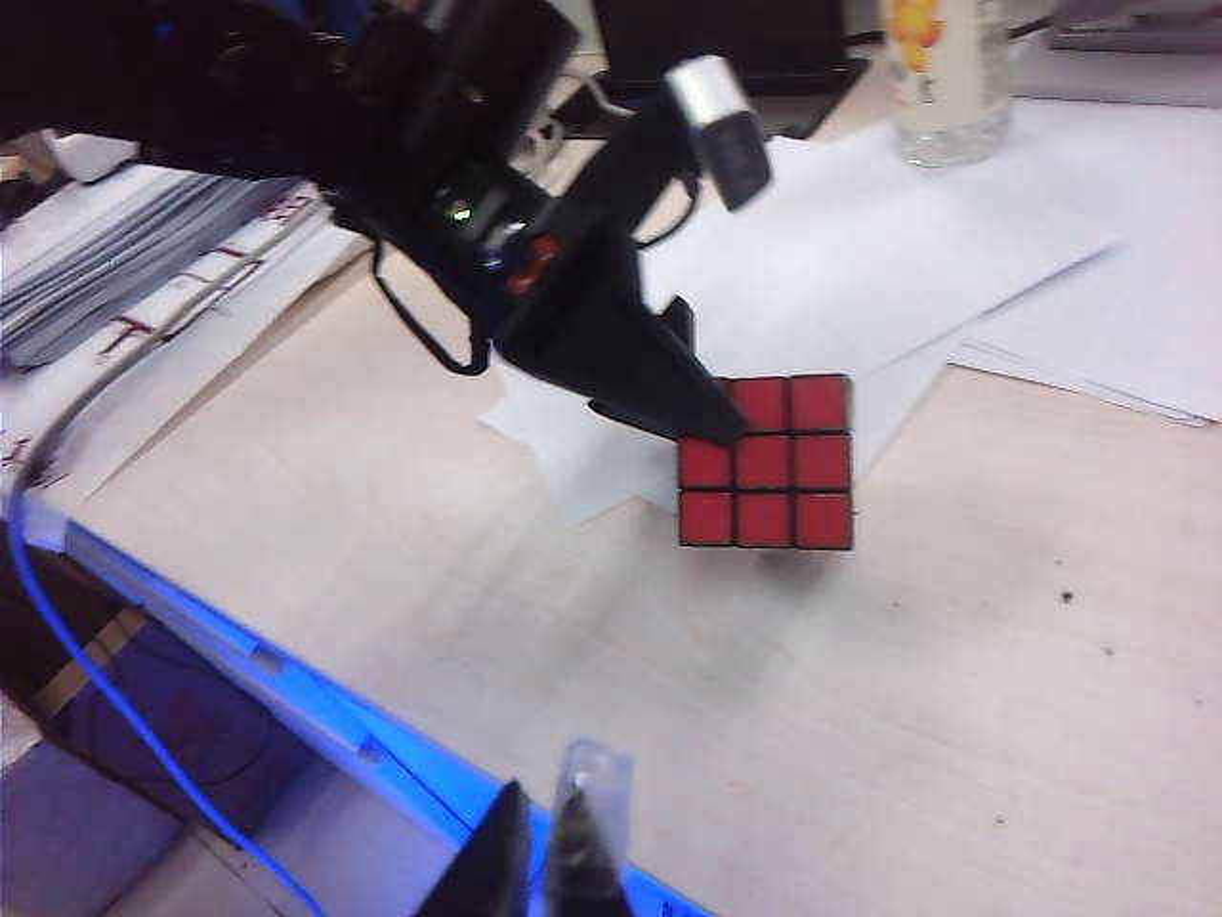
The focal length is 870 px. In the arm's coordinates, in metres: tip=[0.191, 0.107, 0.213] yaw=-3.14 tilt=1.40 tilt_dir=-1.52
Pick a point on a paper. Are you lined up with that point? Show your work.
Paper: at (1127, 325)
Spot straight below the gripper: below the image
Error right in the image ≈ 0.179 m
Error up in the image ≈ 0.283 m
Image right, in the arm's axes = (cos(yaw), sin(yaw)) = (cos(-3.14), sin(-3.14)) = (-1.000, -0.002)
Image up, in the arm's axes = (-sin(yaw), cos(yaw)) = (0.002, -1.000)
Move = error right * image right + error up * image up = 0.179 * (-1.000, -0.002) + 0.283 * (0.002, -1.000) = (-0.178, -0.283) m
New position = tip + move = (0.191, 0.107) + (-0.178, -0.283) = (0.013, -0.176) m
Distance to move = sqrt((-0.178)^2 + (-0.283)^2) = 0.334 m
Lined up (within 0.02 m)? 0.334 >= 0.02, so no
